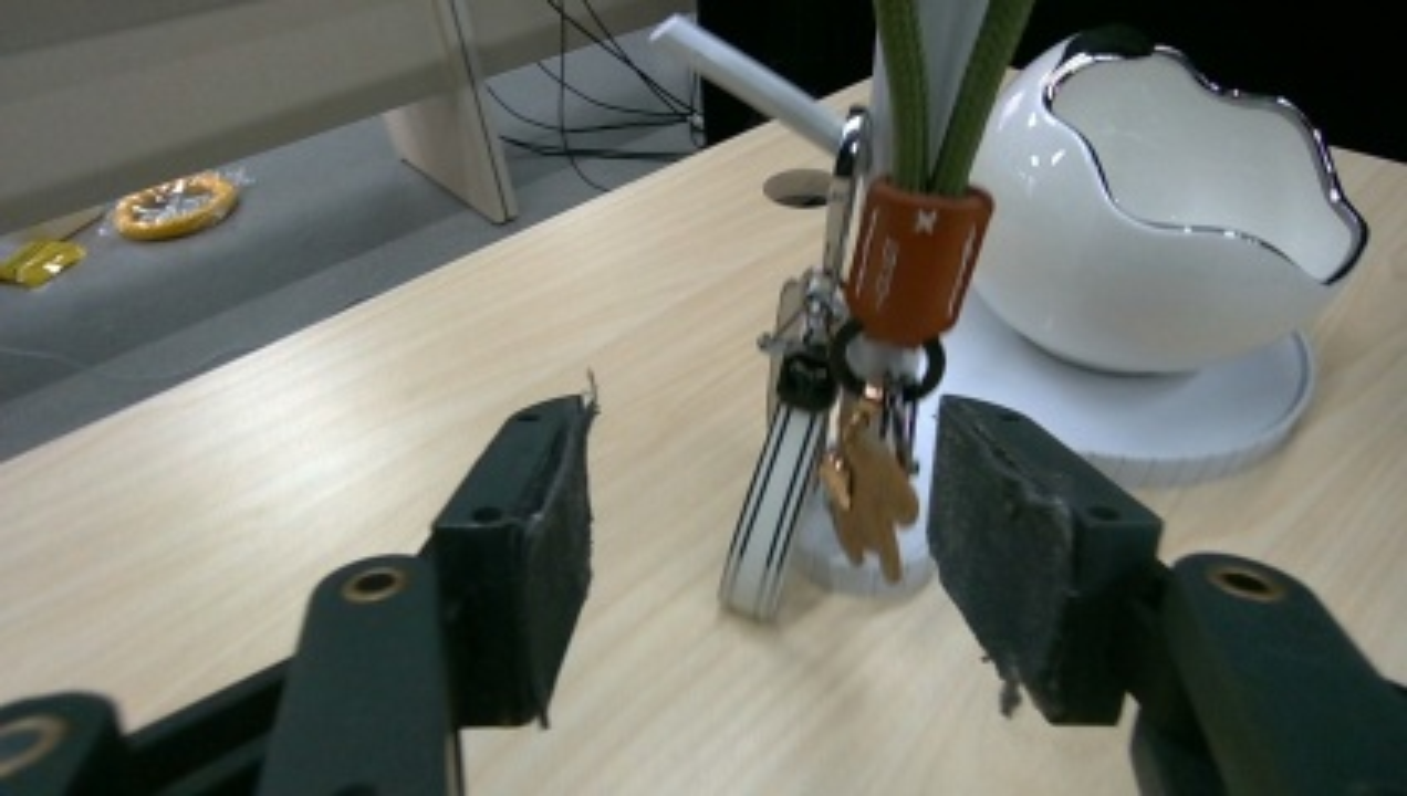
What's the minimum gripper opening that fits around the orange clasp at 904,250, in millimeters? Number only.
24
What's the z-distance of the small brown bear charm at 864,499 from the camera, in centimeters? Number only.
18.7
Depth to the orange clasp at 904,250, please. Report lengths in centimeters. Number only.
14.4
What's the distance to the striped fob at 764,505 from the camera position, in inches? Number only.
8.0
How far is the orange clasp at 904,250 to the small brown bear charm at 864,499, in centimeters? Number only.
7.0
